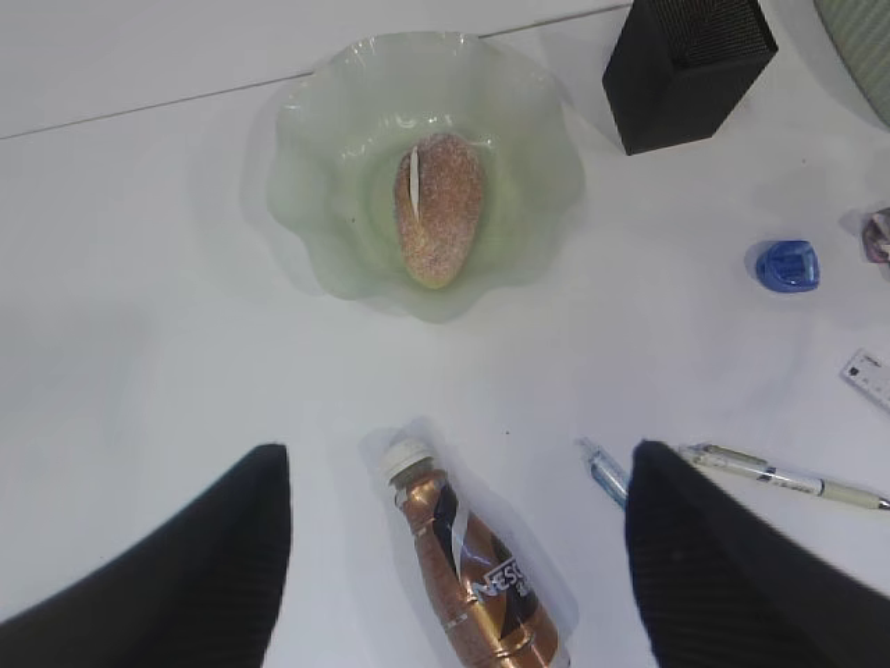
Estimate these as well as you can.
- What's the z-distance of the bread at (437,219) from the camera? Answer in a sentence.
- Its depth is about 45.6 cm.
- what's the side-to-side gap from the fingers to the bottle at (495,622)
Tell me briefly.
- For the bottle at (495,622): 2.4 cm to the right.
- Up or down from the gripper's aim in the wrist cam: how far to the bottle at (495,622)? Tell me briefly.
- Estimate: 23.0 cm down.
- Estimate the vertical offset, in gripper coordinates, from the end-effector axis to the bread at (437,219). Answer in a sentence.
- The up/down move of the end effector in its own frame that lines it up with the bread at (437,219) is 3.4 cm down.
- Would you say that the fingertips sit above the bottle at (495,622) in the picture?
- Yes.
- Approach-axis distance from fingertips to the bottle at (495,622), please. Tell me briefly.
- Roughly 19.7 cm.
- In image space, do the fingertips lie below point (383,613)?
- No.
